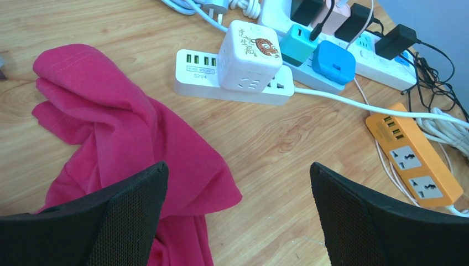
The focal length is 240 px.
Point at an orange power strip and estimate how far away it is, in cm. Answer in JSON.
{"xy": [430, 182], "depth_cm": 33.1}
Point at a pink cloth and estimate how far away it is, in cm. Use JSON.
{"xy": [98, 113], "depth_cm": 19.8}
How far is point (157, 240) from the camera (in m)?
0.204
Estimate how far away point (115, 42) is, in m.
0.304
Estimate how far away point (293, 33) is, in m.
0.304
